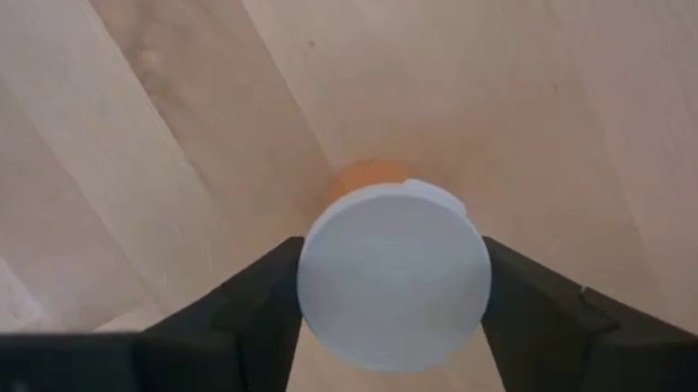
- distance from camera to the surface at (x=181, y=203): 155 millimeters
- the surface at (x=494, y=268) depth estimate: 88 millimeters
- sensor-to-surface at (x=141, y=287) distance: 163 millimeters
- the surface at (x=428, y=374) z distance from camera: 167 millimeters
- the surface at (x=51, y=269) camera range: 162 millimeters
